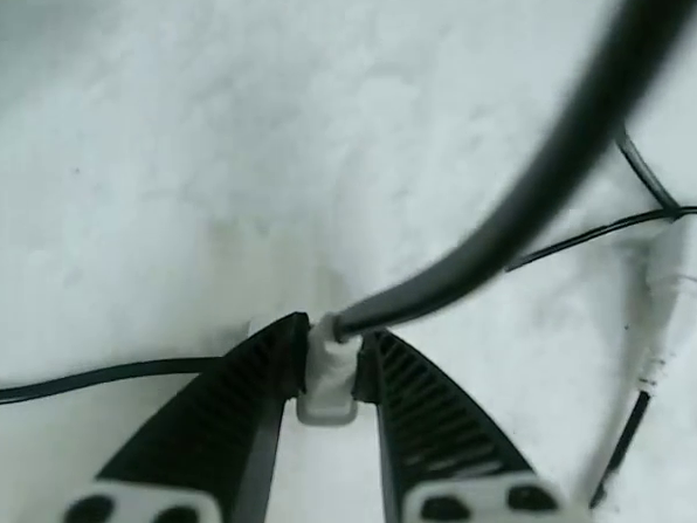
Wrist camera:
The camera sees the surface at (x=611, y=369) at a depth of 188 millimetres.
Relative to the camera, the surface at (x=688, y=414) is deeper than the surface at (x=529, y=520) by 109 millimetres.
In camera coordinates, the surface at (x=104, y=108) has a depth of 224 millimetres.
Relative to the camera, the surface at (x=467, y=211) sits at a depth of 209 millimetres.
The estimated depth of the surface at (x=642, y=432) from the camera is 180 millimetres.
